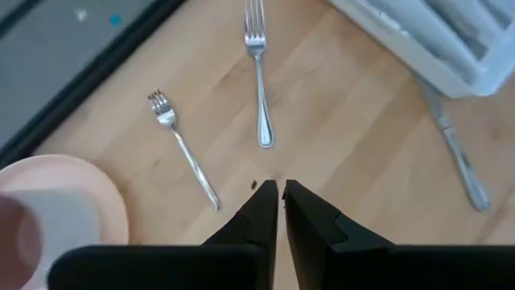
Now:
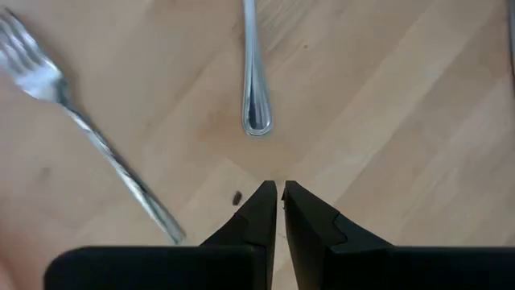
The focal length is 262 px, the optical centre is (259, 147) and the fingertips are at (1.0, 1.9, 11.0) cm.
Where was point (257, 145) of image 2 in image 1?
[266, 153]
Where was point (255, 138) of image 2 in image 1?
[265, 149]
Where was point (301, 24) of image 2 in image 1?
[289, 90]
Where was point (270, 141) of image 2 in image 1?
[273, 151]
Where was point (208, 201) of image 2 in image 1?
[237, 185]
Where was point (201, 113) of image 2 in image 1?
[236, 134]
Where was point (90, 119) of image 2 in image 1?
[182, 134]
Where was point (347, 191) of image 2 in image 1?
[324, 186]
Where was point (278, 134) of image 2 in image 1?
[278, 147]
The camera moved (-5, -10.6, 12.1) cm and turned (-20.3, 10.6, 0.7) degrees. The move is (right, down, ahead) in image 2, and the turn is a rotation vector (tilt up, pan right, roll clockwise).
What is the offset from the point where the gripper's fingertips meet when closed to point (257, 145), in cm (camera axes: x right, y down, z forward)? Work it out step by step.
Same point in image 1: (266, 153)
Lens distortion: small
With the camera's turn undone = (266, 153) rotated by (20.3, -10.6, -0.7) degrees = (215, 56)
Shift in y = 56 − 145 = -89 px
Pixels from centre = 56 − 147 = -91 px
Depth = (focal length × move down − pixels from centre × move ahead) / shift = (262 × (-10.6) − (-91) × 12.1) / (-89) = (-2777.2 − (-1101.1)) / (-89) = -1676.1 / (-89) = 18.8 cm
Right of the camera = (x − centre x) × depth / focal length = (257 − 259) × 18.8 / 262 = -0.1 cm
Down from the camera = (y − centre y) × depth / focal length = (145 − 147) × 18.8 / 262 = -0.1 cm
From the fingertips = (right, down, depth) − fingertips = (-0.1, -0.1, 18.8) − (1.0, 1.9, 11.0) = (-1.1, -2.0, 7.8) cm
If I closed now, would that point be between the fingertips? no
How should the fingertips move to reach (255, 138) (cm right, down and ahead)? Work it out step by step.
Same point in image 1: (265, 149)
Lens distortion: small
With the camera's turn undone = (265, 149) rotated by (20.3, -10.6, -0.7) degrees = (214, 52)
Shift in y = 52 − 138 = -86 px
Pixels from centre = 52 − 147 = -95 px
Depth = (focal length × move down − pixels from centre × move ahead) / shift = (262 × (-10.6) − (-95) × 12.1) / (-86) = (-2777.2 − (-1149.5)) / (-86) = -1627.7 / (-86) = 18.9 cm
Right of the camera = (x − centre x) × depth / focal length = (255 − 259) × 18.9 / 262 = -0.3 cm
Down from the camera = (y − centre y) × depth / focal length = (138 − 147) × 18.9 / 262 = -0.6 cm
From the fingertips = (right, down, depth) − fingertips = (-0.3, -0.6, 18.9) − (1.0, 1.9, 11.0) = (-1.3, -2.5, 7.9) cm
If I closed now, would that point be between the fingertips? no
